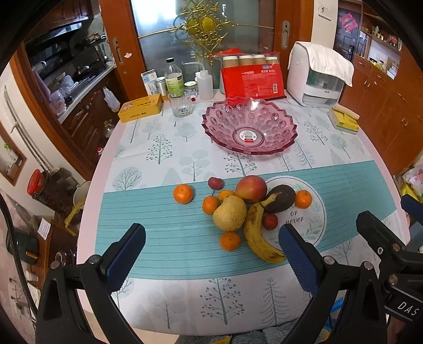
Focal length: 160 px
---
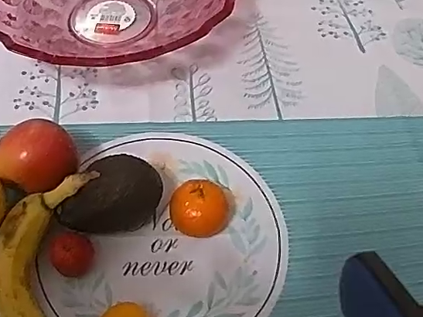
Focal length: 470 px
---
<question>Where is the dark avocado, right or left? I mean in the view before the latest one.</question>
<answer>right</answer>
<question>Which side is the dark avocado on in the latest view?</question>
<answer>left</answer>
